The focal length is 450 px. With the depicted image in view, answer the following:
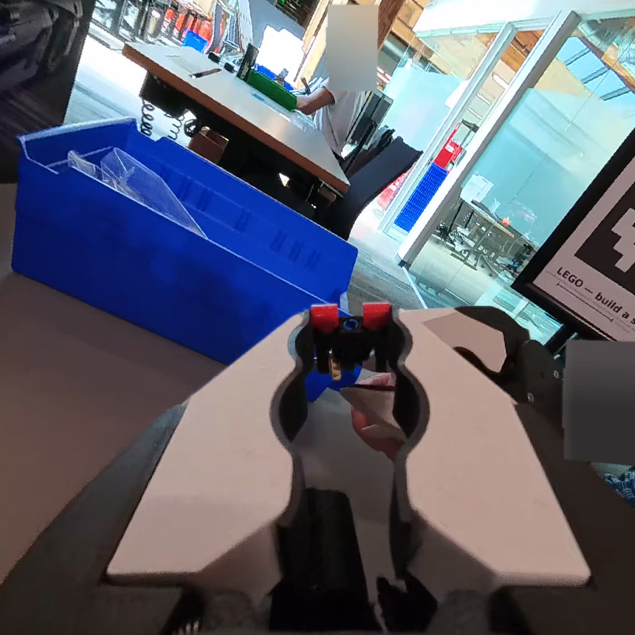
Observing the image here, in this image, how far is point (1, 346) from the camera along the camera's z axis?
0.30 m

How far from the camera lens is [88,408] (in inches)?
11.49

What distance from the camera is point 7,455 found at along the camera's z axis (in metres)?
0.24

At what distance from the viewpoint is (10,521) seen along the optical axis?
0.702 ft

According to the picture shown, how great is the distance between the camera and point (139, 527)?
0.07 m

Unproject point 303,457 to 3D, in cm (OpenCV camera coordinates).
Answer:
(-1.0, 11.4, 35.2)

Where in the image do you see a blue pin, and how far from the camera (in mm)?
(351, 325), 145 mm

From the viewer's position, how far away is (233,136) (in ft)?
5.09

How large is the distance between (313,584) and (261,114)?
1.84m

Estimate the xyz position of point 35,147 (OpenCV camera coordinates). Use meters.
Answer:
(-0.191, -0.114, 0.336)

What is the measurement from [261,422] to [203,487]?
0.02 meters

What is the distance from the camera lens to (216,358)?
1.308 feet

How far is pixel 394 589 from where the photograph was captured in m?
0.28
